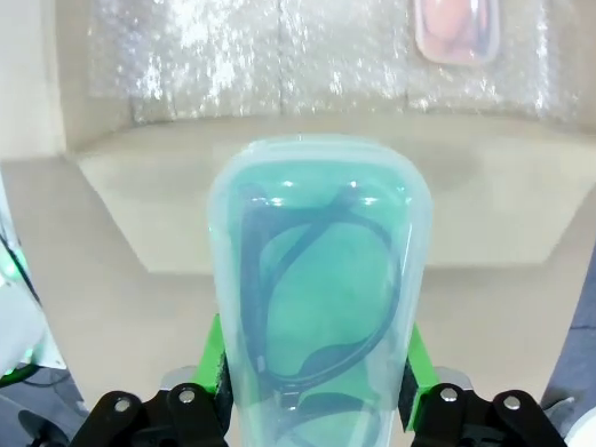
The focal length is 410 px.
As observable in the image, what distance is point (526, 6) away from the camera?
0.821 ft

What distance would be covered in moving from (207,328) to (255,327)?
306 millimetres

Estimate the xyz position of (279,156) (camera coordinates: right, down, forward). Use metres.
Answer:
(-0.005, -0.018, 0.109)

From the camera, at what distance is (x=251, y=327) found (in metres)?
0.12

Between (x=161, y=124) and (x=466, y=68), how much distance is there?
239 mm

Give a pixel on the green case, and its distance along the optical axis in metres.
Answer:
[319,309], 0.116 metres

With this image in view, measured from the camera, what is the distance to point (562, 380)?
1452mm

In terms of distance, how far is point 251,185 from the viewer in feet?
0.35

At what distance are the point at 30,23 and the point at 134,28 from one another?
9.7 centimetres

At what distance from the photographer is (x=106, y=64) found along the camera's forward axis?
270 mm

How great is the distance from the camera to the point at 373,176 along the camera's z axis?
0.11 m

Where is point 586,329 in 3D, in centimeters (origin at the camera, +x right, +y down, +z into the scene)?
(116.8, 42.9, 134.4)

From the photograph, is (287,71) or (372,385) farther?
(287,71)

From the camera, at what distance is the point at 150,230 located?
0.939 ft

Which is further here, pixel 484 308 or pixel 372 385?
pixel 484 308

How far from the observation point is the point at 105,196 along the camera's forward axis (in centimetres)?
25.6
